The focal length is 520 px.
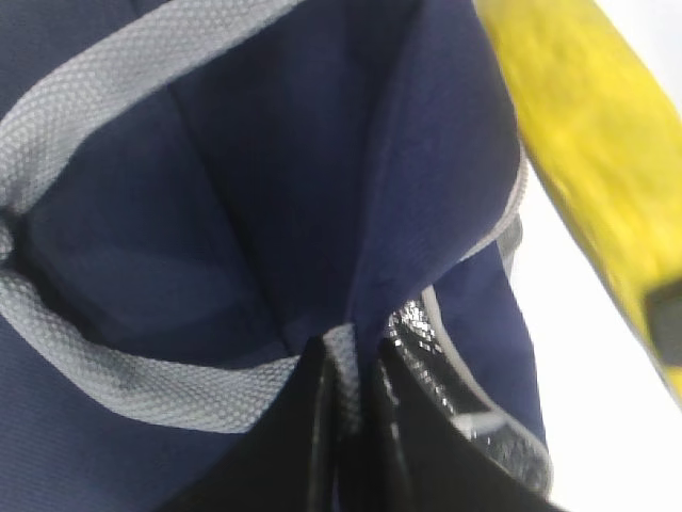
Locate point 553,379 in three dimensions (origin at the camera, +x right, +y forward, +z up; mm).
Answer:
(142, 353, -94)

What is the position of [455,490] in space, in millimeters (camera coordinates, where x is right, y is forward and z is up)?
(14, 64, -31)

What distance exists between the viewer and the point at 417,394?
0.09 m

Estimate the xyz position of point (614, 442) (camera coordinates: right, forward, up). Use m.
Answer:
(0.187, 0.362, -0.139)

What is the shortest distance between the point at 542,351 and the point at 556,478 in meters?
0.08

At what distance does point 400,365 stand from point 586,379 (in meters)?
0.32

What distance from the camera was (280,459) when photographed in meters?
0.07

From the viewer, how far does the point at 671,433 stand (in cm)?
38.2

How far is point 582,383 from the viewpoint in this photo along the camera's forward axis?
0.36 metres

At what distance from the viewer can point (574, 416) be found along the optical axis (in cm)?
35.4

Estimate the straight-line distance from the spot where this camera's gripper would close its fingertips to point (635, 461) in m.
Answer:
0.34

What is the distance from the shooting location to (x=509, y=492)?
64mm

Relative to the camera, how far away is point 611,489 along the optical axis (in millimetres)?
354

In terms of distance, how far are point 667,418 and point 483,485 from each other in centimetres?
39.9

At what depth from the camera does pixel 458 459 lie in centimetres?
7.2

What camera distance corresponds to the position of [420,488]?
2.62 inches

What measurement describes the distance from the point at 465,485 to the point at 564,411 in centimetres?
32.7

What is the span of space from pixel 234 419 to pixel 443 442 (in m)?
0.08

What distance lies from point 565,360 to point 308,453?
0.33 m
